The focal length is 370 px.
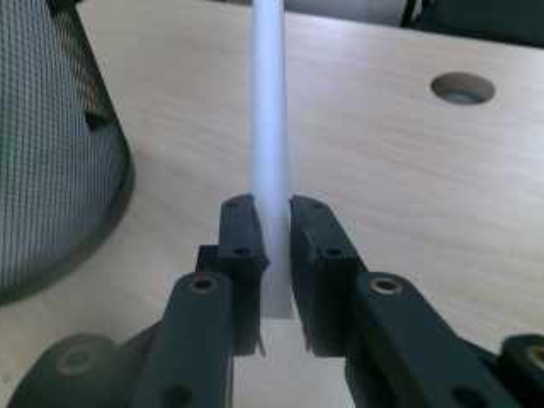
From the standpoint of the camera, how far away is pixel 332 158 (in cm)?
28.8

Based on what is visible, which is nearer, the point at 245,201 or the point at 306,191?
the point at 245,201

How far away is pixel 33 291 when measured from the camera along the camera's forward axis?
0.229 m

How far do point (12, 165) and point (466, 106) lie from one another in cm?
33.2

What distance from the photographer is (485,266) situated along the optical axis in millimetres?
224

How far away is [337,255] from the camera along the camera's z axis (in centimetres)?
7.6

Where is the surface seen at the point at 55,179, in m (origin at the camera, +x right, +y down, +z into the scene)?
(-0.133, -0.015, 0.215)

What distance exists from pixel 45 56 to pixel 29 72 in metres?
0.013

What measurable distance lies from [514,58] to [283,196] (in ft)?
1.156

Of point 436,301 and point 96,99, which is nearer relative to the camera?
point 436,301

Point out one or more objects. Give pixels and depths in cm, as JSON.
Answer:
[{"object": "tube", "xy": [271, 145], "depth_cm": 11.9}]

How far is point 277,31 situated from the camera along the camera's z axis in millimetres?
145

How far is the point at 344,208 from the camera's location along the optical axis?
10.13 inches

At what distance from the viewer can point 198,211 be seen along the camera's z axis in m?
0.264

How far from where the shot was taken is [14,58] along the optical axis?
174 mm

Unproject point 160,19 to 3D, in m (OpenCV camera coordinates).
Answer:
(-0.148, -0.245, 0.477)

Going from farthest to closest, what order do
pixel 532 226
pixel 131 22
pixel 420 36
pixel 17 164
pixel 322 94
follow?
1. pixel 131 22
2. pixel 420 36
3. pixel 322 94
4. pixel 532 226
5. pixel 17 164

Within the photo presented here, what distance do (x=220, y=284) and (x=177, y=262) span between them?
0.585 feet
